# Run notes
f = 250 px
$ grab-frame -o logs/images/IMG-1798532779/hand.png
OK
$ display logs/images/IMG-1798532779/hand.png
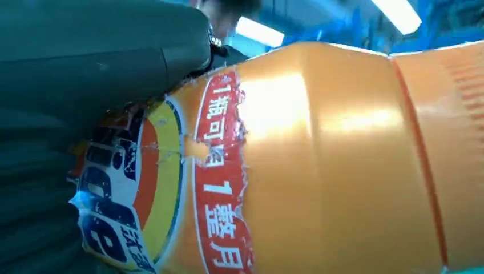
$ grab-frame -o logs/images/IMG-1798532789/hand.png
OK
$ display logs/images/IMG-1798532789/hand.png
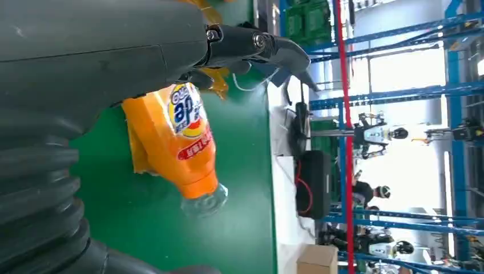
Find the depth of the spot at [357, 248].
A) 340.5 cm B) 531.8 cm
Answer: A
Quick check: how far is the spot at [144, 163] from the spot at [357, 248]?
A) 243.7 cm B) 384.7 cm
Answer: B
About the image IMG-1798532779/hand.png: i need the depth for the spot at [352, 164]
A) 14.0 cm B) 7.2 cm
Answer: B
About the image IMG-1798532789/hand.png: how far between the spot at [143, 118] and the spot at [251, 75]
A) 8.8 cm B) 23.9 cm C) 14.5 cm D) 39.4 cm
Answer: D
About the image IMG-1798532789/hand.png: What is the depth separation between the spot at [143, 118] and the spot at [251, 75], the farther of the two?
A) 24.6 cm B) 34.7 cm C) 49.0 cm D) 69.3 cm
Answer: B
